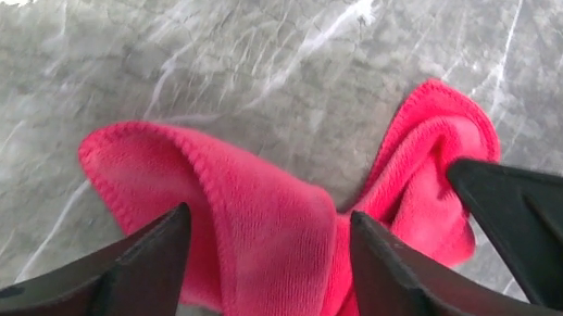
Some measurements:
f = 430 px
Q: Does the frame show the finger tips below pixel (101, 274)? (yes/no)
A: No.
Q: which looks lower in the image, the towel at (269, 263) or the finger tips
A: The towel at (269, 263).
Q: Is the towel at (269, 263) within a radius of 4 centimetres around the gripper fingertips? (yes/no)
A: Yes.
